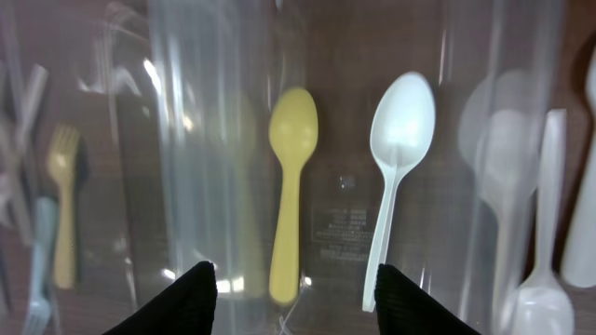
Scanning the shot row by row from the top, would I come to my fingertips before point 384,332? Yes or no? yes
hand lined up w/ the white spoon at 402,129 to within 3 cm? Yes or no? no
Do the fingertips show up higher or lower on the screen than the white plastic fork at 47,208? lower
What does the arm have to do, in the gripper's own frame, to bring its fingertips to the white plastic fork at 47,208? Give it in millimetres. left 229 mm, down 78 mm and forward 160 mm
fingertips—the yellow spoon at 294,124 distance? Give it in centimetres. 12.1 cm
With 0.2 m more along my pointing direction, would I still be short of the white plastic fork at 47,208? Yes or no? no
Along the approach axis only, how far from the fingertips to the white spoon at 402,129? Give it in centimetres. 10.5 cm
